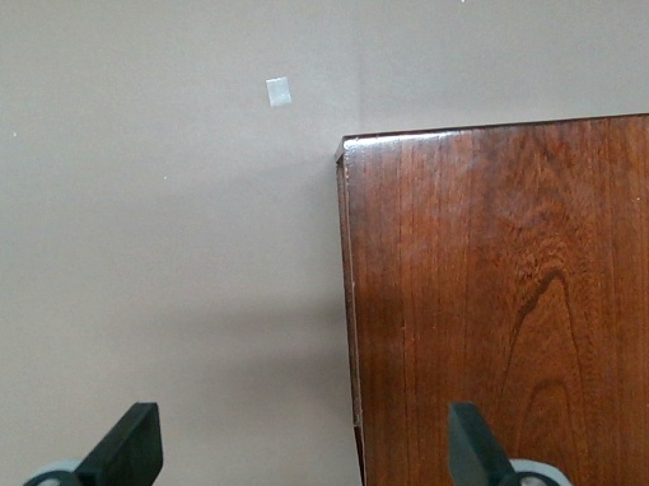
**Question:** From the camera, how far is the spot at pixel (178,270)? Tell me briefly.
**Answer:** It's 0.591 metres away.

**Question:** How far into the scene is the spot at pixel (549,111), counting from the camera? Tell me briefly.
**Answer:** It's about 0.580 metres away.

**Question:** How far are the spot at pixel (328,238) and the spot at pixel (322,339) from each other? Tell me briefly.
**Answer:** Around 0.124 metres.

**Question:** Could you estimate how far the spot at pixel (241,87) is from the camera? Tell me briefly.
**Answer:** It's roughly 0.570 metres from the lens.

